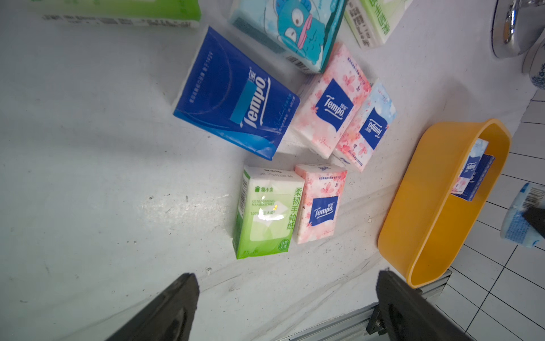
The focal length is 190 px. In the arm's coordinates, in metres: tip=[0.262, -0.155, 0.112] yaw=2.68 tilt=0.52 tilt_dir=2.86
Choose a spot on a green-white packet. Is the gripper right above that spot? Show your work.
Green-white packet: at (271, 191)
Going straight down, the gripper lands at: (227, 194)
Error right in the image ~ 0.029 m
Error up in the image ~ 0.009 m
Image right, in the arm's axes = (cos(yaw), sin(yaw)) = (cos(2.68), sin(2.68)) = (-0.895, 0.445)
Image up, in the arm's axes = (-sin(yaw), cos(yaw)) = (-0.445, -0.895)
Move = error right * image right + error up * image up = 0.029 * (-0.895, 0.445) + 0.009 * (-0.445, -0.895) = (-0.030, 0.005) m
Goal = tip + move = (0.262, -0.155) + (-0.030, 0.005) = (0.232, -0.150) m
Distance to move = sqrt((-0.030)**2 + 0.005**2) = 0.030 m
Lined up (within 0.02 m)? 0.030 >= 0.02, so no
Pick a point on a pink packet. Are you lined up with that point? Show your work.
Pink packet: at (333, 93)
Going straight down, the gripper lands at: (227, 194)
Error right in the image ~ 0.083 m
Error up in the image ~ 0.079 m
Image right, in the arm's axes = (cos(yaw), sin(yaw)) = (cos(2.68), sin(2.68)) = (-0.895, 0.445)
Image up, in the arm's axes = (-sin(yaw), cos(yaw)) = (-0.445, -0.895)
Move = error right * image right + error up * image up = 0.083 * (-0.895, 0.445) + 0.079 * (-0.445, -0.895) = (-0.109, -0.034) m
Goal = tip + move = (0.262, -0.155) + (-0.109, -0.034) = (0.153, -0.189) m
Distance to move = sqrt((-0.109)**2 + (-0.034)**2) = 0.114 m
Lined up (within 0.02 m)? 0.114 >= 0.02, so no
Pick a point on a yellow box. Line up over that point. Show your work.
Yellow box: at (430, 219)
Going straight down, the gripper lands at: (227, 194)
Error right in the image ~ 0.222 m
Error up in the image ~ -0.056 m
Image right, in the arm's axes = (cos(yaw), sin(yaw)) = (cos(2.68), sin(2.68)) = (-0.895, 0.445)
Image up, in the arm's axes = (-sin(yaw), cos(yaw)) = (-0.445, -0.895)
Move = error right * image right + error up * image up = 0.222 * (-0.895, 0.445) + (-0.056) * (-0.445, -0.895) = (-0.174, 0.149) m
Goal = tip + move = (0.262, -0.155) + (-0.174, 0.149) = (0.088, -0.006) m
Distance to move = sqrt((-0.174)**2 + 0.149**2) = 0.229 m
Lined up before the move (within 0.02 m)? 0.229 >= 0.02, so no
